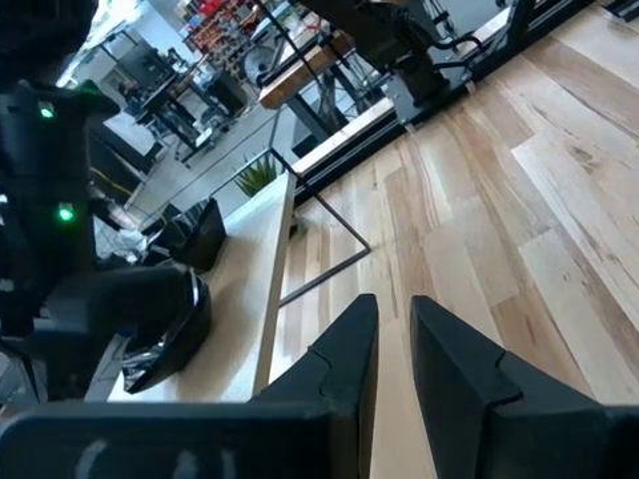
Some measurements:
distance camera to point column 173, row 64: 4547 mm.
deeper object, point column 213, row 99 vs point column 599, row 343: Point column 213, row 99.
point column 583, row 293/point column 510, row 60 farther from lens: Point column 510, row 60.
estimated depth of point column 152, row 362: 318 mm.
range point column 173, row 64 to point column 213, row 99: 496 mm.
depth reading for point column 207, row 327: 350 mm.
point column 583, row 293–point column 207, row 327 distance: 296 mm.
